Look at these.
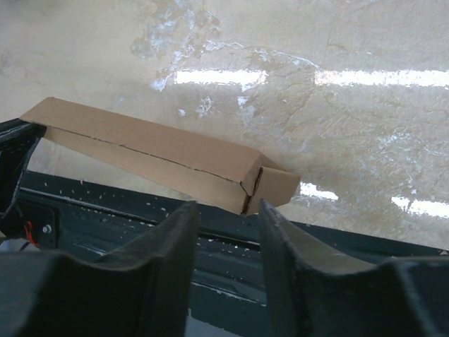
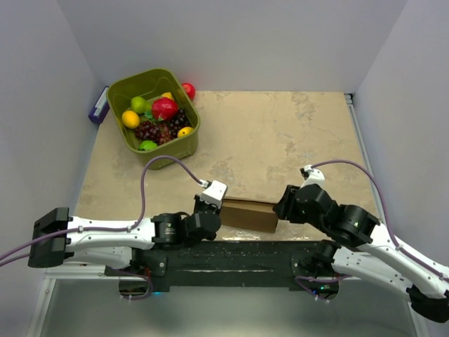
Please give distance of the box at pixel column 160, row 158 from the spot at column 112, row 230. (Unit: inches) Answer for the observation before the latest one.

10 inches

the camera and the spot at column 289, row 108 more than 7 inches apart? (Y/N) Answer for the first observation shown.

Y

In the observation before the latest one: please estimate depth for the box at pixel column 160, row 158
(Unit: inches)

7 inches

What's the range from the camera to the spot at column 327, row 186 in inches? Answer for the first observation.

11 inches

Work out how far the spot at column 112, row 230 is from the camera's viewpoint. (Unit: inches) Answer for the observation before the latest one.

16 inches

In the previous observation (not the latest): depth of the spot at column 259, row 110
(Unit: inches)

12 inches

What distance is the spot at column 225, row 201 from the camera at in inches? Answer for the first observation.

7 inches

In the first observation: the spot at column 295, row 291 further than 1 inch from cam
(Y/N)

Y

